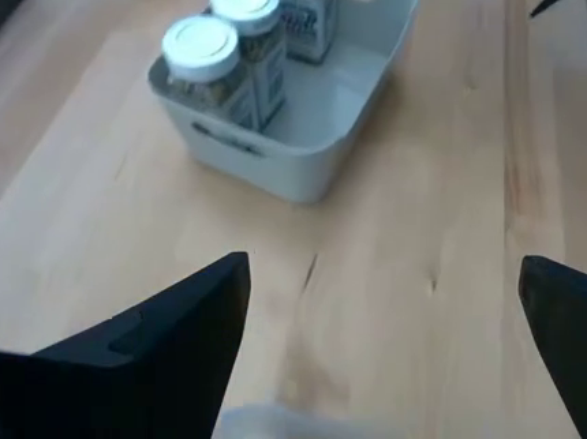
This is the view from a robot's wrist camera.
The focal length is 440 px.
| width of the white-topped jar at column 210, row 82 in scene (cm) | 4.9 |
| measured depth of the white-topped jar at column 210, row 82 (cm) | 27.1 |
